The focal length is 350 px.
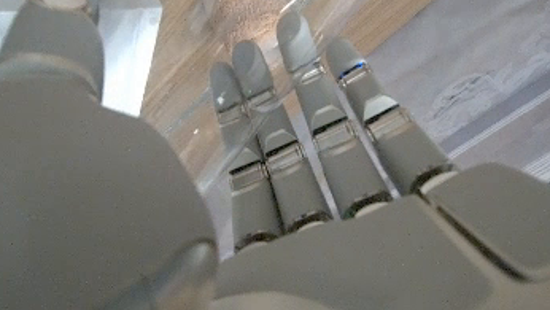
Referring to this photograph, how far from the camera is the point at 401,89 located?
0.58m

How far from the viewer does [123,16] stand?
0.23 m

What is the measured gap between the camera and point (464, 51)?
554 mm

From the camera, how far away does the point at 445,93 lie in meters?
0.56

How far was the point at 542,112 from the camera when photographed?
0.51 metres

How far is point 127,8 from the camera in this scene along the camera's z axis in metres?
0.23

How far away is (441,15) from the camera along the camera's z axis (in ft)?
1.89

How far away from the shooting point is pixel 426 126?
1.858 ft

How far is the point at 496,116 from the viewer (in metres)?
0.53
